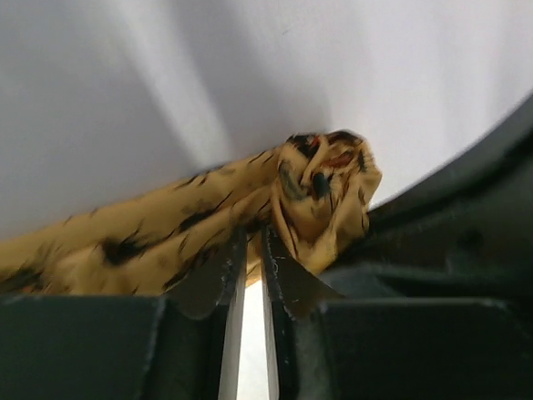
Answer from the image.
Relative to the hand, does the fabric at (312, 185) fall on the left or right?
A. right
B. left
A

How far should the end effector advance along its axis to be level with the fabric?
6 millimeters

